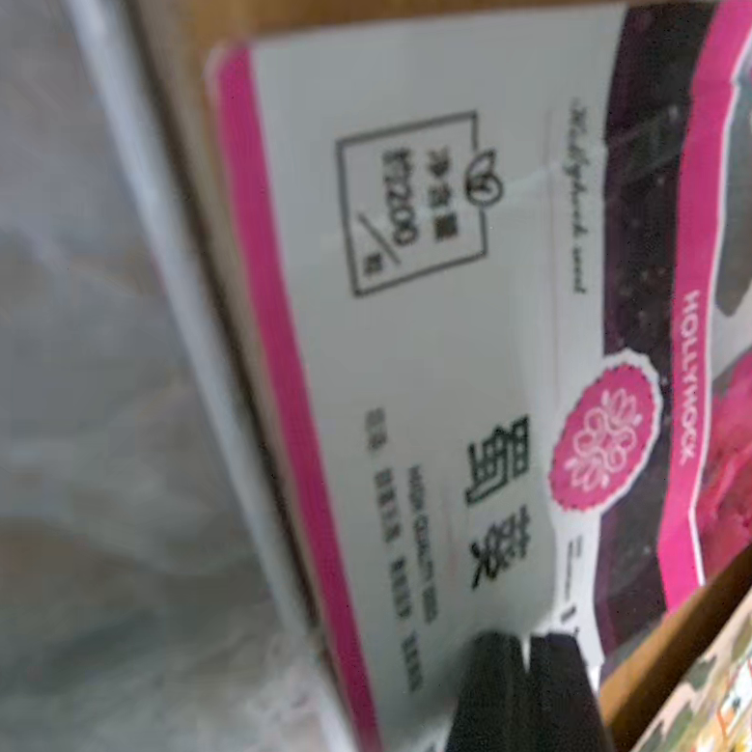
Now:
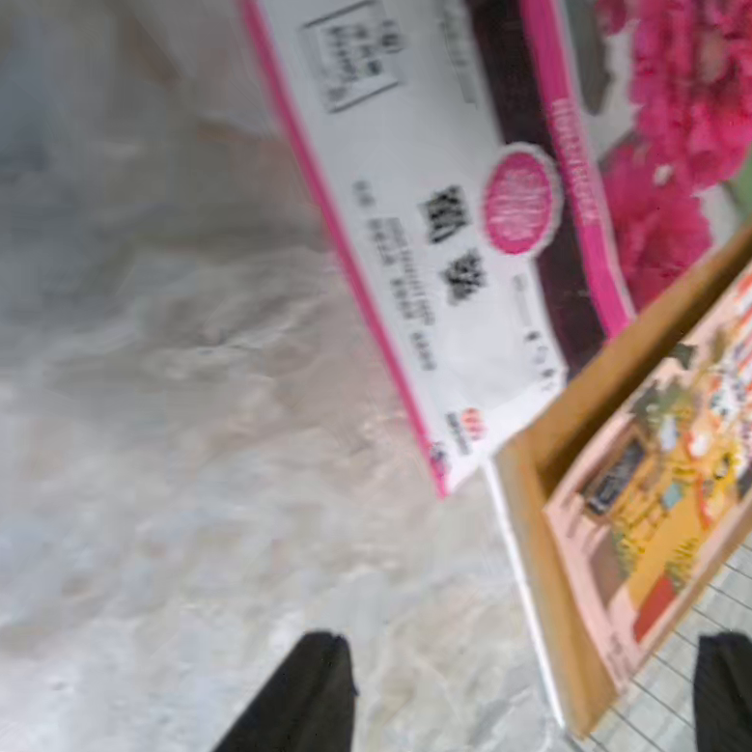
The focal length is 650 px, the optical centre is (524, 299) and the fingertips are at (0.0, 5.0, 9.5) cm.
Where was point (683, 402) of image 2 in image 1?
[691, 727]
